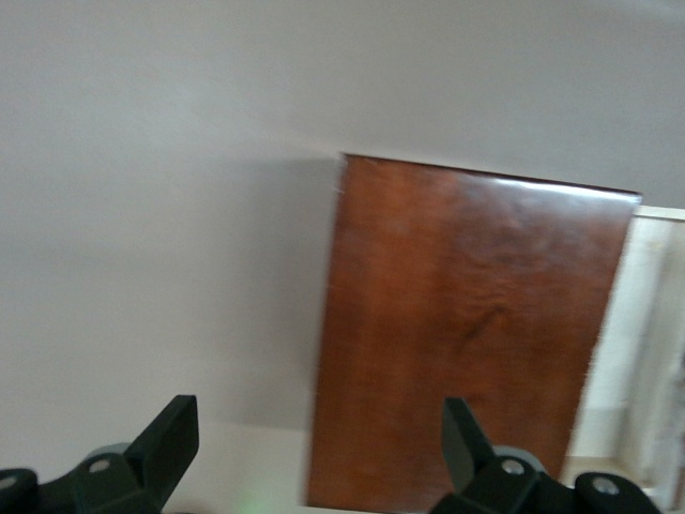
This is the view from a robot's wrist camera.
I want to know how far pixel 653,235 is from the camera. Tell me briefly.
That's 18.1 inches.
Estimate how far from the lens pixel 218,379 is. Tell me briefly.
Approximately 24.2 inches.
Which is further into the scene, pixel 265,243 or pixel 171,472? Tell me briefly.
Pixel 265,243 is the more distant one.
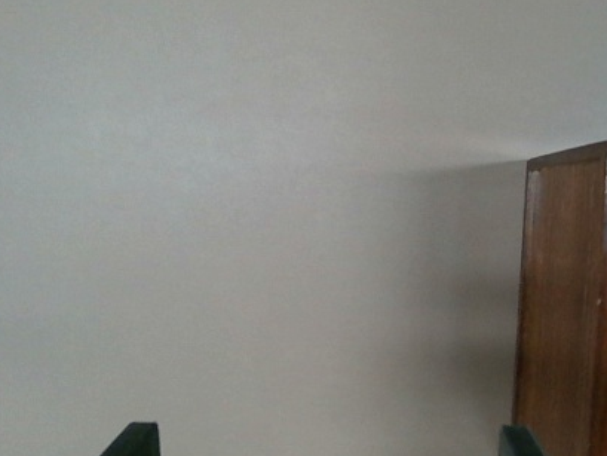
I want to know how far pixel 512,115 is from the camera. Tell me briefly.
That's 23.2 inches.
Estimate how far from the lens pixel 302,230 is. Tell me briefly.
Approximately 24.5 inches.
Which is further into the scene, pixel 8,372 or pixel 588,268? Tell me briefly.
Pixel 8,372 is the more distant one.
